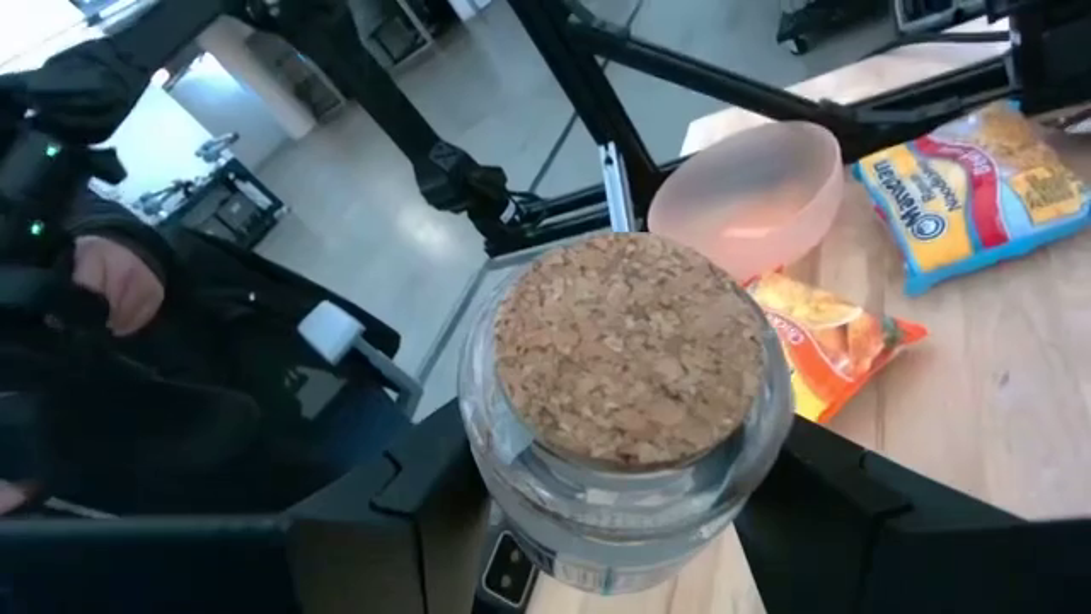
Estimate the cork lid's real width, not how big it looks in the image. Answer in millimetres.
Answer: approximately 33 millimeters
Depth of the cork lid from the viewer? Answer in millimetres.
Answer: approximately 66 millimeters
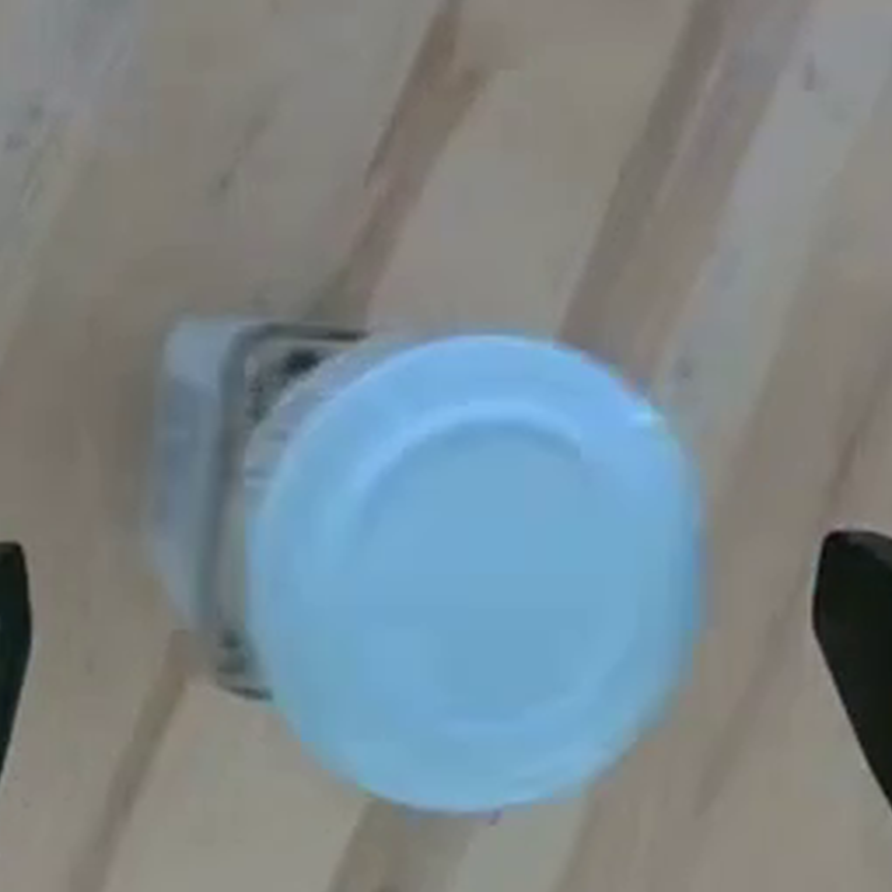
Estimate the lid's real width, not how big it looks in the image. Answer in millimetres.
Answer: approximately 43 millimeters
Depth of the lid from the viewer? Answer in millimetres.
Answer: approximately 103 millimeters
